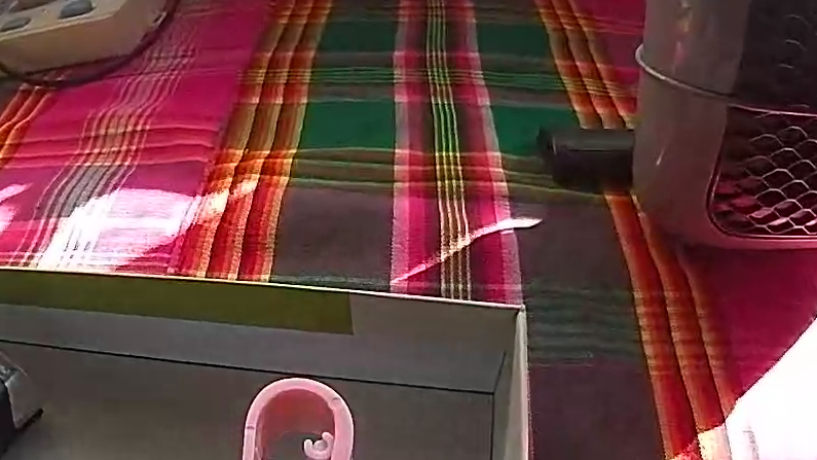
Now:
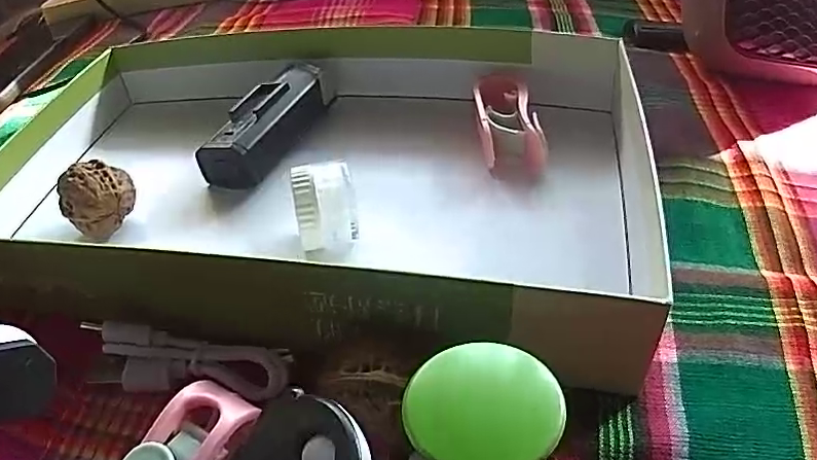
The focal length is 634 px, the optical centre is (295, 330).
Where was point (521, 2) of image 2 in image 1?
[385, 86]
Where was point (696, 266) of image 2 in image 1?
out of view
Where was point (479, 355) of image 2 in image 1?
out of view
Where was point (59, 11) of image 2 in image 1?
out of view
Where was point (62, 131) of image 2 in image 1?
out of view
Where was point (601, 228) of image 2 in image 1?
out of view
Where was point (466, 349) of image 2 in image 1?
out of view
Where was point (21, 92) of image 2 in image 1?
out of view
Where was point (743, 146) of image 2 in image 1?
[704, 443]
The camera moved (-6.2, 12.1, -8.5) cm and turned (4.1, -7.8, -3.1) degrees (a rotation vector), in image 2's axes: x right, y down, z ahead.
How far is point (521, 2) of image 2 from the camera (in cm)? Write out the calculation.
Same point in image 1: (385, 86)
Lens distortion: too large to triangulate
Depth by eye ≈ 33.7 cm
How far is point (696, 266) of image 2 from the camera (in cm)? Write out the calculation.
Same point in image 1: out of view, so can't triangulate
Depth by eye ≈ 17.3 cm
